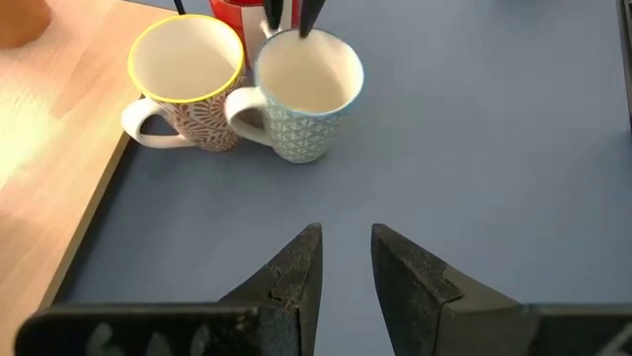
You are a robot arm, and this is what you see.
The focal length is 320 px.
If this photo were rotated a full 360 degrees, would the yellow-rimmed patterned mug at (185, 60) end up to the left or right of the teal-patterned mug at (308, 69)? left
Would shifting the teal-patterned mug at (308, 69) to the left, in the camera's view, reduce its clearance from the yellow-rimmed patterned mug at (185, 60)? yes
